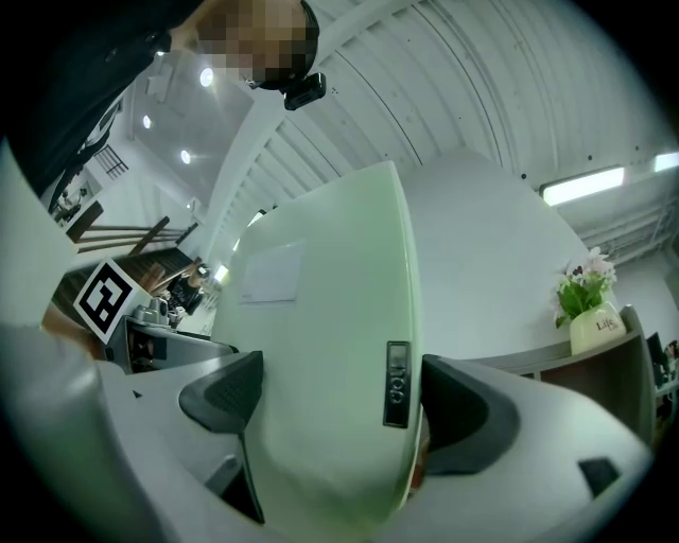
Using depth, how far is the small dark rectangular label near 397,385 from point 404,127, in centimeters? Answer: That's roughly 178.4 cm.
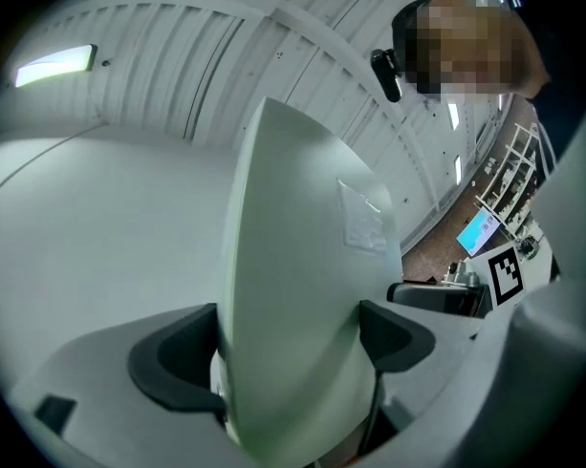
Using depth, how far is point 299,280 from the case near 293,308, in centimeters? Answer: That's roughly 2.0 cm.
